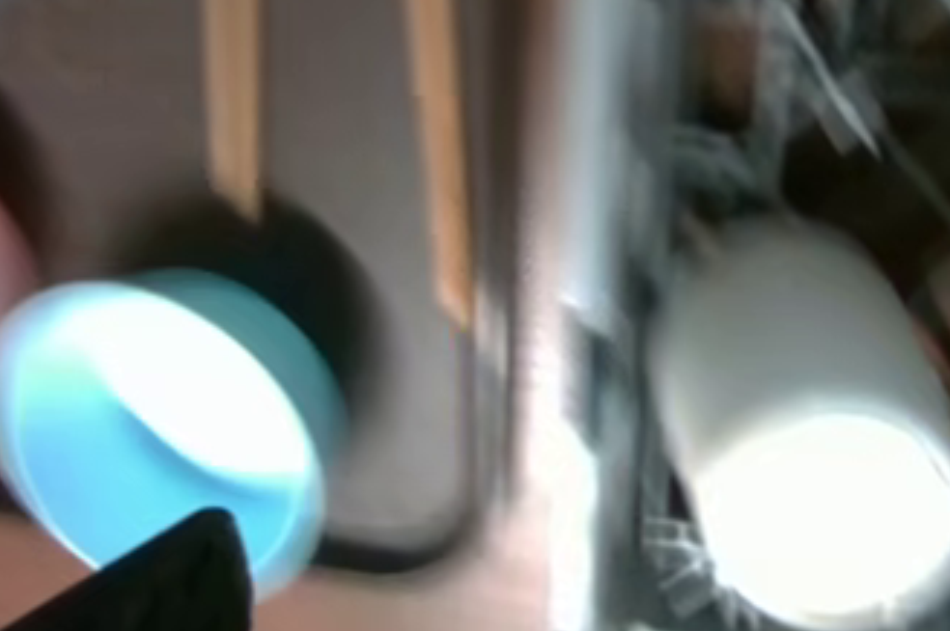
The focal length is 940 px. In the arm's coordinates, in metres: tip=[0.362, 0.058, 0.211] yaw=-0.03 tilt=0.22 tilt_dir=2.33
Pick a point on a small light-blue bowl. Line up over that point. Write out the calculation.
Small light-blue bowl: pixel (160, 415)
Going straight down, the gripper lands at: (731, 176)
Offset right in the image ≈ -0.220 m
Offset up in the image ≈ -0.106 m
Image right, in the arm's axes = (cos(yaw), sin(yaw)) = (cos(-0.03), sin(-0.03)) = (1.000, -0.030)
Image up, in the arm's axes = (-sin(yaw), cos(yaw)) = (0.030, 1.000)
Move = offset right × image right + offset up × image up = -0.220 × (1.000, -0.030) + (-0.106) × (0.030, 1.000) = (-0.223, -0.099) m
Goal = tip + move = (0.362, 0.058) + (-0.223, -0.099) = (0.139, -0.041) m
Length of the move = √((-0.223)² + (-0.099)²) = 0.244 m
Lined up before the move (within 0.02 m)? 0.244 ≥ 0.02, so no
